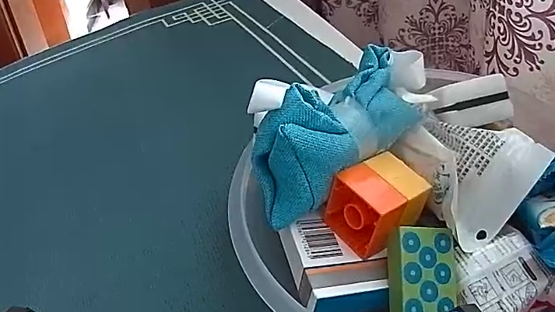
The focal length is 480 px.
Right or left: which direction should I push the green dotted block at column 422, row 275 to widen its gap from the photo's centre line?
right
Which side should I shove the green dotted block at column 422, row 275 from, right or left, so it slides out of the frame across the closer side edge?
left
